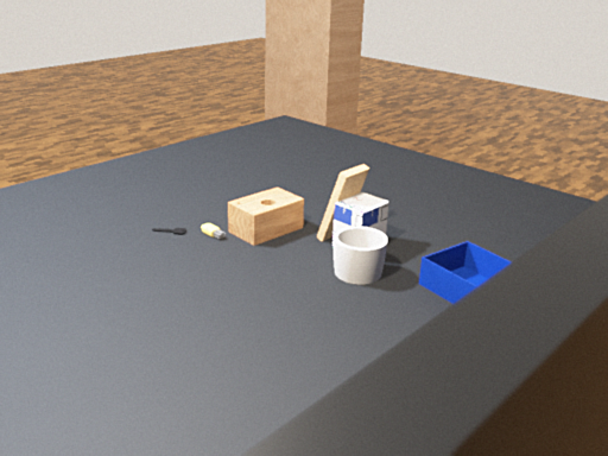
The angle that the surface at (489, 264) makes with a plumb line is 0°.
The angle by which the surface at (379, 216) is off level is 90°.
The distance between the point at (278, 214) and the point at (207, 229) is 11.0cm.
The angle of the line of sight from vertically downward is 65°.
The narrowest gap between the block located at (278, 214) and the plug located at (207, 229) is 1.6cm.
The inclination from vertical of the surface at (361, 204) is 90°.
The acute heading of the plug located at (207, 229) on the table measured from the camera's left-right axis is 45°.
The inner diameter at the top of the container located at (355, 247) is 6.2cm.
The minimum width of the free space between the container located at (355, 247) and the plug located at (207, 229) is 18.0cm.
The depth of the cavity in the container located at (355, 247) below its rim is 5.0cm.
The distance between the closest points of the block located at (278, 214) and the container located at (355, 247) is 11.9cm.
